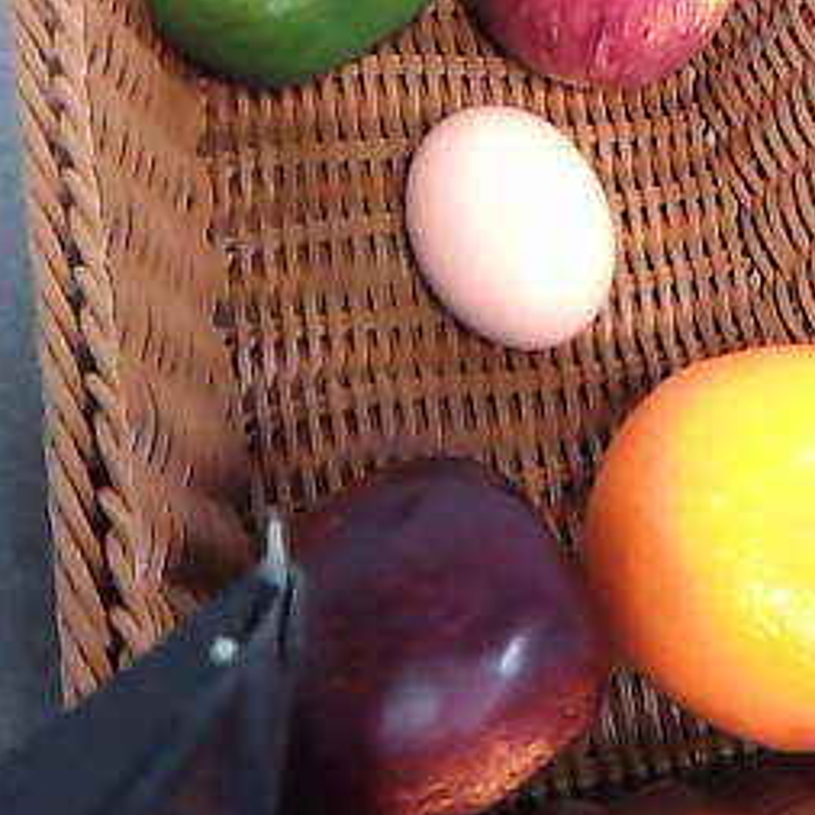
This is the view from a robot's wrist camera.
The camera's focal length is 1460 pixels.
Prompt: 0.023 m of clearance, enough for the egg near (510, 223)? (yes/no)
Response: no

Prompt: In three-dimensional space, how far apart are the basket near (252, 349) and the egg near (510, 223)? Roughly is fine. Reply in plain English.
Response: Measured in 3D, the distance from the basket near (252, 349) to the egg near (510, 223) is 0.07 m.

